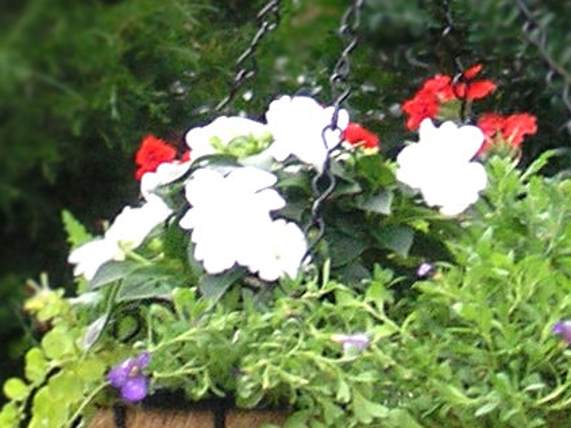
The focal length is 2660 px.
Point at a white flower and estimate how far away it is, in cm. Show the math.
Location: (228, 211)
Endpoints: (201, 265), (253, 165)
Apparent span = sqrt((253 - 201)**2 + (265 - 165)**2) = 113 px
Physical span ~ 6.2 cm
Distance from the camera = focal length * physical span / apparent span = 2660 * 6.2 / 113 = 145.9 cm
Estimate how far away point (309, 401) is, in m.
1.435
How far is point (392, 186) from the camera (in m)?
1.555
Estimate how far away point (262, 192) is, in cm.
150.0
